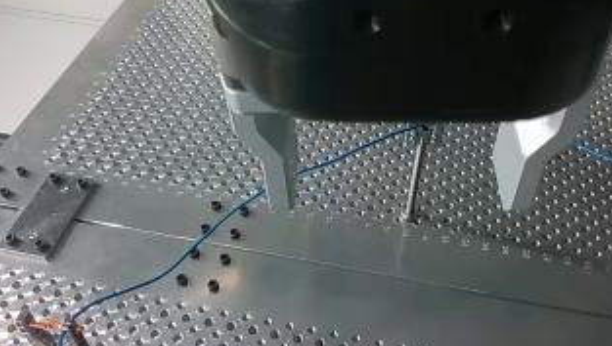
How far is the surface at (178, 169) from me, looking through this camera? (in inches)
The surface at (178, 169) appears at a camera distance of 25.9 inches.
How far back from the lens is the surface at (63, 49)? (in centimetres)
The estimated depth of the surface at (63, 49) from the camera is 194.4 centimetres.
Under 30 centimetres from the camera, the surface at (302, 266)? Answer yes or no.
No.
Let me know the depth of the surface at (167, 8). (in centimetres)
The surface at (167, 8) sits 87.2 centimetres from the camera.
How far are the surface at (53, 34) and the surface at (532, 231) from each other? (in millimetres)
The Euclidean distance from the surface at (53, 34) to the surface at (532, 231) measures 1821 millimetres.
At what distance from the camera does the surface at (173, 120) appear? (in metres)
Looking through the camera, the surface at (173, 120) is about 0.712 metres away.
